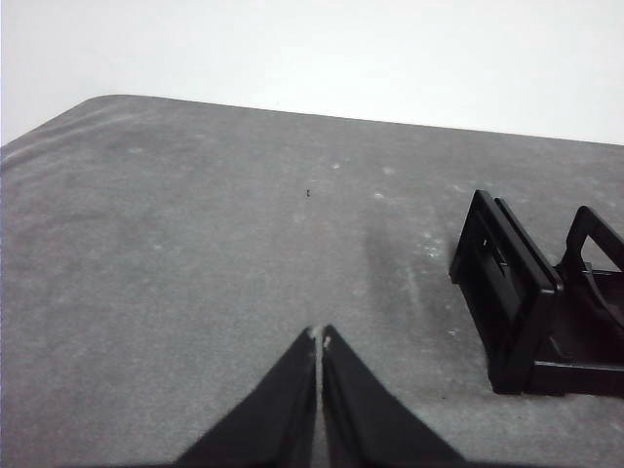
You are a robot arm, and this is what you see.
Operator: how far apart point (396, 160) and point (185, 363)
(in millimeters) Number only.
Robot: 395
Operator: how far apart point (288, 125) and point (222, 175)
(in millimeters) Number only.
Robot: 201
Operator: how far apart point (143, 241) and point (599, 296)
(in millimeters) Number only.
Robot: 354
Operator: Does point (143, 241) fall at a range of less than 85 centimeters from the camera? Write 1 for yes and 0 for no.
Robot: 1
